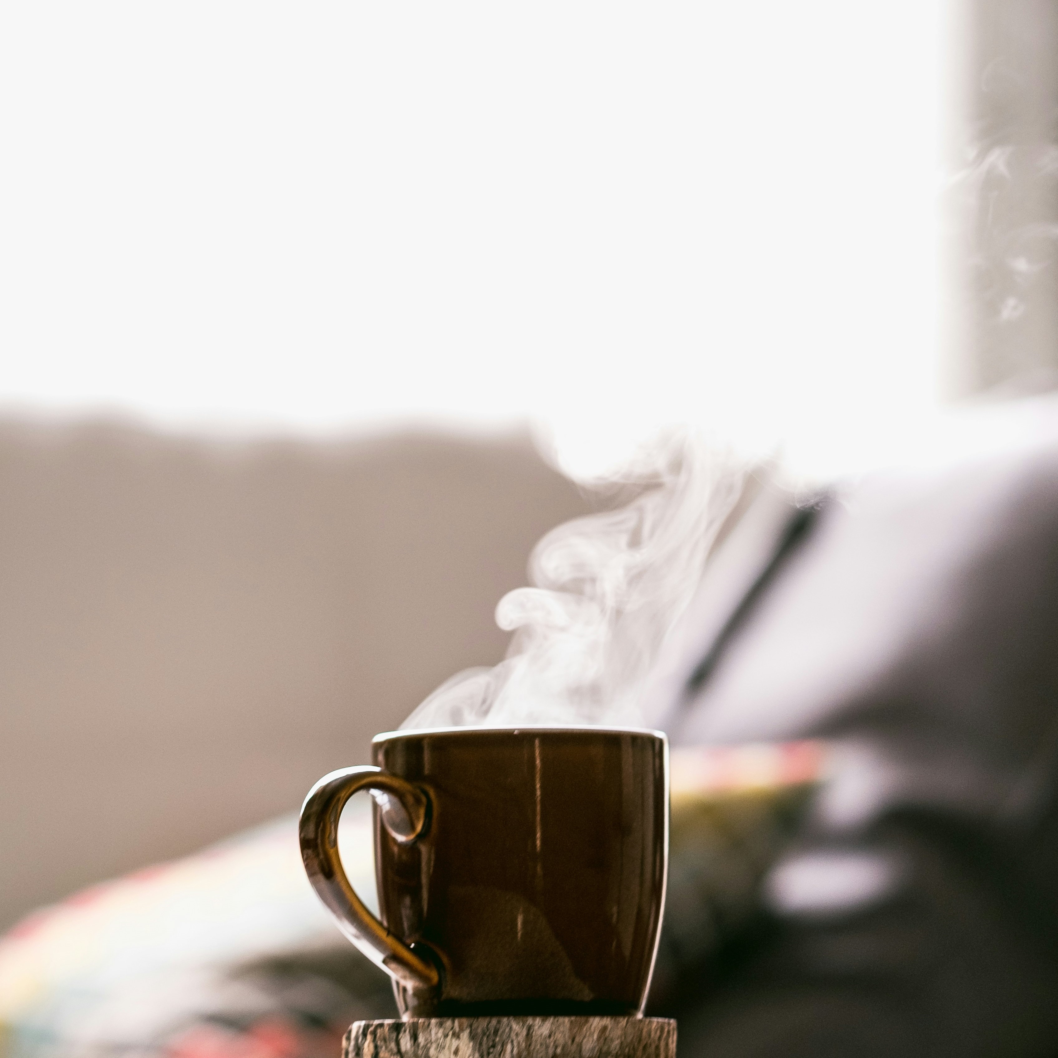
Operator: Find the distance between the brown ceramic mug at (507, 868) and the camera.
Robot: 62.7 cm
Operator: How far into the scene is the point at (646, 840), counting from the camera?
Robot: 64.9 cm
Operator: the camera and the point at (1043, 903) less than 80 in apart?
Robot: yes
